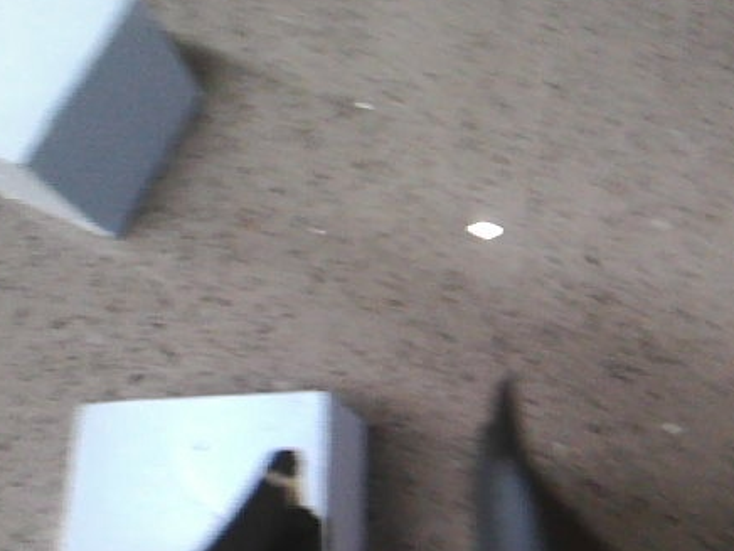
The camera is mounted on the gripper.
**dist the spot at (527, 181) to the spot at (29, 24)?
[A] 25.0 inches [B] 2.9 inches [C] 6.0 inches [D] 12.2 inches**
C

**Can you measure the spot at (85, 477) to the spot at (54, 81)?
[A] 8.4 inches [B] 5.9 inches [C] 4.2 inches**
C

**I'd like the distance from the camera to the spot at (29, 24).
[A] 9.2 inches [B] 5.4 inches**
A

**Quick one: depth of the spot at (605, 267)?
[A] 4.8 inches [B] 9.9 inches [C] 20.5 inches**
B

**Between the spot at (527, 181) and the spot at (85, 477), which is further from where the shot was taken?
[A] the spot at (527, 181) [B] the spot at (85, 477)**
A

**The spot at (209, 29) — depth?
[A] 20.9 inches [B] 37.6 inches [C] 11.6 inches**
C

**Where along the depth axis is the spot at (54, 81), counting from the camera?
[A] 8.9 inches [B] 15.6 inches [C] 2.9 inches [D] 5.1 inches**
A

